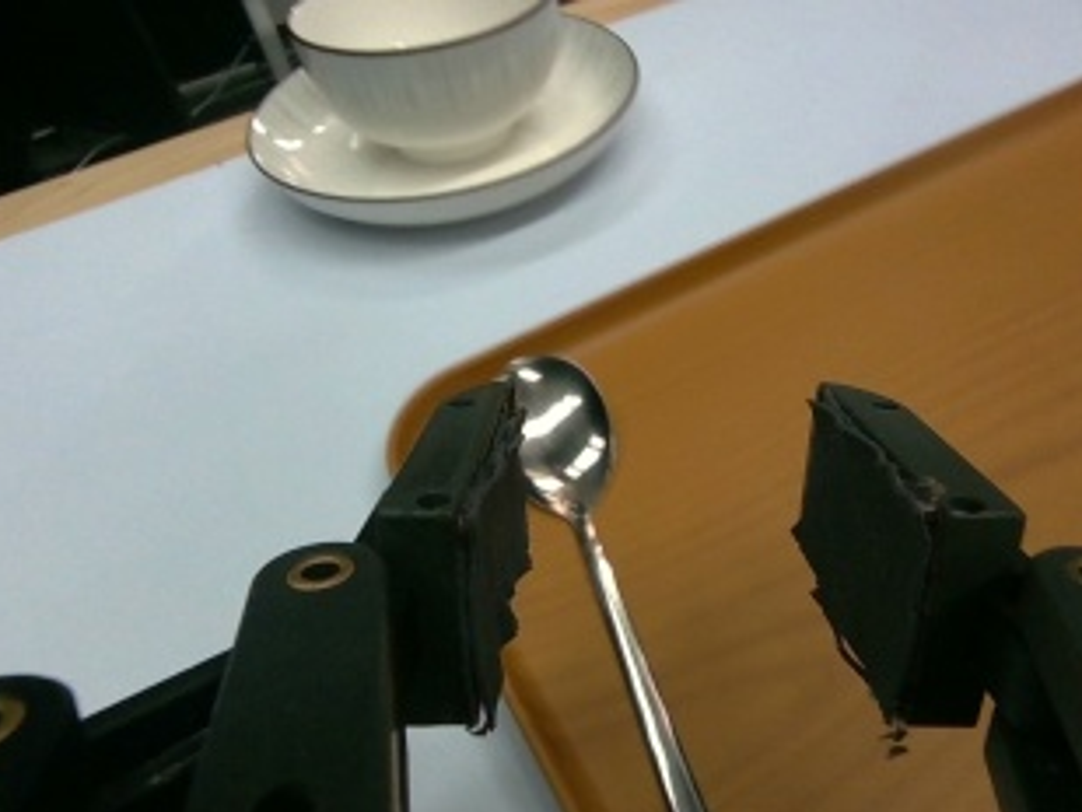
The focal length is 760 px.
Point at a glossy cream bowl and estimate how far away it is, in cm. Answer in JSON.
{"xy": [428, 68], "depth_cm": 28.9}
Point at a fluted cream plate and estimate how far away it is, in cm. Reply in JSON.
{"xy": [334, 169], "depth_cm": 35.0}
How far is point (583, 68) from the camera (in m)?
0.38
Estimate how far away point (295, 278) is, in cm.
32.3
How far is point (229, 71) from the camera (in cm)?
188.0
